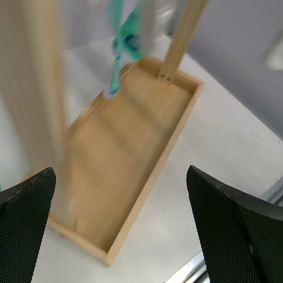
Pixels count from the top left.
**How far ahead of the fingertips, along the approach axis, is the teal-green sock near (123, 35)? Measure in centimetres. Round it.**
Measured along the approach axis, the fingertips are short of the teal-green sock near (123, 35) by 42 centimetres.

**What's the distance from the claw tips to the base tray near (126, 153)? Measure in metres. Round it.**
From the fingertips, the distance to the base tray near (126, 153) comes to 0.44 metres.

